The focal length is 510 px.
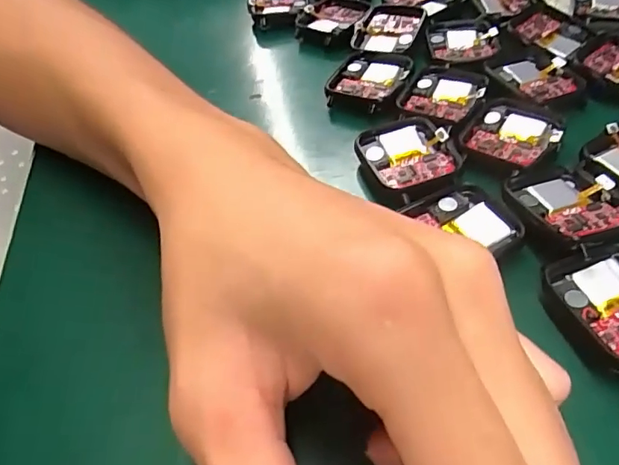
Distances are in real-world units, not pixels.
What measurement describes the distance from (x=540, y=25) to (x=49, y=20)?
0.246 metres

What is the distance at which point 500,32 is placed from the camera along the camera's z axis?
26.9cm

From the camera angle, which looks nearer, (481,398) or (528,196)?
(481,398)

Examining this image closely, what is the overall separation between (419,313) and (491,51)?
21.7 cm

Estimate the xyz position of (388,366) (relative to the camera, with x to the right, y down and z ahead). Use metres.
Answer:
(0.014, 0.024, 0.090)

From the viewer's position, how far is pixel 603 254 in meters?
0.168

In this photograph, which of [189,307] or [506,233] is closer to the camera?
[189,307]

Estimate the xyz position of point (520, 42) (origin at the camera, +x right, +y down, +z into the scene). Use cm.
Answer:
(11.0, -9.8, 26.0)

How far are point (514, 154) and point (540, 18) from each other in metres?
0.114

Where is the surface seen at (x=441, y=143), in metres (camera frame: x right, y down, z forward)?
(0.057, -0.038, 0.217)

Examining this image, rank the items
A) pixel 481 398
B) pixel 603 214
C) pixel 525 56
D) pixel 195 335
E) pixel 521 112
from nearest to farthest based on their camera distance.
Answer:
pixel 481 398 → pixel 195 335 → pixel 603 214 → pixel 521 112 → pixel 525 56

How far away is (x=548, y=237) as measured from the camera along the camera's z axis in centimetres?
17.2

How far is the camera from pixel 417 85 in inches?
9.83

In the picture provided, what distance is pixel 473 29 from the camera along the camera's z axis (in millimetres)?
280

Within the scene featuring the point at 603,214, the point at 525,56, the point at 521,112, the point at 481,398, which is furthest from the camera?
the point at 525,56

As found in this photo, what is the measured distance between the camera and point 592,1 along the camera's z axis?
289 mm

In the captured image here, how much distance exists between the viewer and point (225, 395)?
0.115 metres

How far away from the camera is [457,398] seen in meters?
0.088

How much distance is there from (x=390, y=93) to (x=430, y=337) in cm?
18.1

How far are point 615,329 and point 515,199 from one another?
0.191ft

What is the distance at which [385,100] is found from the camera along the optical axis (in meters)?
0.246

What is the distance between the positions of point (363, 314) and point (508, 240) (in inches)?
4.29

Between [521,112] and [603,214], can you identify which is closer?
[603,214]
